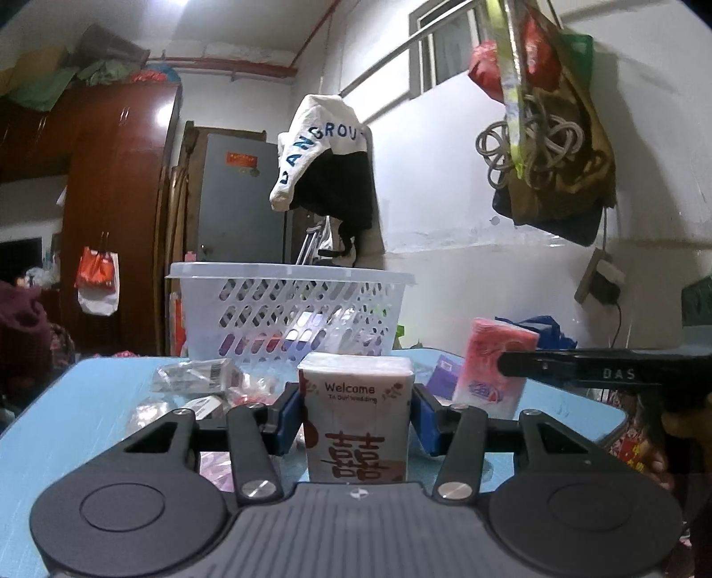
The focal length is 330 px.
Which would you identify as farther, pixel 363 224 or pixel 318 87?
pixel 318 87

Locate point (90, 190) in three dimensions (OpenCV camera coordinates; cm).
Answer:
(-194.4, -91.7, 171.4)

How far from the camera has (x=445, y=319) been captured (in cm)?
113.4

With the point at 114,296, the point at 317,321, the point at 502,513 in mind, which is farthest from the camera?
the point at 114,296

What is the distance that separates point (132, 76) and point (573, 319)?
124.64 inches

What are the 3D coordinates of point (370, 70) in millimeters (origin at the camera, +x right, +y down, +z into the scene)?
(69, -1114, 1207)

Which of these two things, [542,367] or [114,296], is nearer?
[542,367]

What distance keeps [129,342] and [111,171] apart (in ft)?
4.216

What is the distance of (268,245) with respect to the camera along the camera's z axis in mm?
2807

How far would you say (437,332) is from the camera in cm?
117.3

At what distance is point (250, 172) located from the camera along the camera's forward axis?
8.538 ft

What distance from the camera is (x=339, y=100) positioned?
54.96 inches

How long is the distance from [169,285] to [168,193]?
0.785m

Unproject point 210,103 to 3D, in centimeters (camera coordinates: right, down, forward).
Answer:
(-140.2, -204.2, 248.9)

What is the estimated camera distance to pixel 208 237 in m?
2.522

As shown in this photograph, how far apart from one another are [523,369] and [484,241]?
0.854m

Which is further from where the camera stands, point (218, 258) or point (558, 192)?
point (218, 258)

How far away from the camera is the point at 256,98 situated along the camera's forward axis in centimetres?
268.0

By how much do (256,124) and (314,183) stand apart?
2049 millimetres

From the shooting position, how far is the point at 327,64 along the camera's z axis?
1997 mm

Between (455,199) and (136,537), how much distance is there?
3.860 ft

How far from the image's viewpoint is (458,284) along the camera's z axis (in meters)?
1.069

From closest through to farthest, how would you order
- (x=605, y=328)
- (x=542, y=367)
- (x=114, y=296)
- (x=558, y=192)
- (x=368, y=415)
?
(x=368, y=415) < (x=542, y=367) < (x=558, y=192) < (x=605, y=328) < (x=114, y=296)
